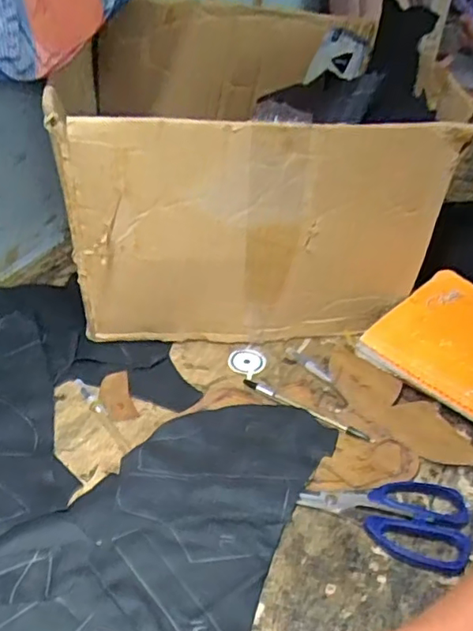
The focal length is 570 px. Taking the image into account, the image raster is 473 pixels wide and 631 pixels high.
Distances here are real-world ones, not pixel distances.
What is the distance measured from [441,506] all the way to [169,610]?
0.25 m

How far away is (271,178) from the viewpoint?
1.672ft

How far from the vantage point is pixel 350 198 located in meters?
0.53

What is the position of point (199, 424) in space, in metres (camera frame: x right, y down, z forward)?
(-0.036, 0.105, 0.525)

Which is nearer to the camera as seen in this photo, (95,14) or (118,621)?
(118,621)

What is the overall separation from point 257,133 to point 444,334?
0.28 meters

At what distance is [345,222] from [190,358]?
0.681 feet

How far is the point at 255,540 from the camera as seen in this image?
0.43m

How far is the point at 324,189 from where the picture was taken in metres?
0.52

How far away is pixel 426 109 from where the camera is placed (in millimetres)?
646

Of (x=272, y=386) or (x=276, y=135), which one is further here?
(x=272, y=386)

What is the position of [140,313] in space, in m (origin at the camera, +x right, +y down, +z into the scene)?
(-0.101, 0.004, 0.598)

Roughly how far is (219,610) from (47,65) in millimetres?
442

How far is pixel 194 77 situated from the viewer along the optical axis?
803 mm

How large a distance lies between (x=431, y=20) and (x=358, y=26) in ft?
0.31

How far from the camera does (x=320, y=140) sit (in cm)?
48.9

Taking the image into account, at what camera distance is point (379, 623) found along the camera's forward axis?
0.38 meters

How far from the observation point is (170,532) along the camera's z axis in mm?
434

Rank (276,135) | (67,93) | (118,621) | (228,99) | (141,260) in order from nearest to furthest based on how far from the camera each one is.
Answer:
(118,621) < (276,135) < (141,260) < (67,93) < (228,99)

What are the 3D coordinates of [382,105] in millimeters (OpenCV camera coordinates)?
(140, -196, 616)

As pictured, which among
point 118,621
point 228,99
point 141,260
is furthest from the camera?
point 228,99

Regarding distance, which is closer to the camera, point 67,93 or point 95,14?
point 95,14

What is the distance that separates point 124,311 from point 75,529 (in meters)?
0.24
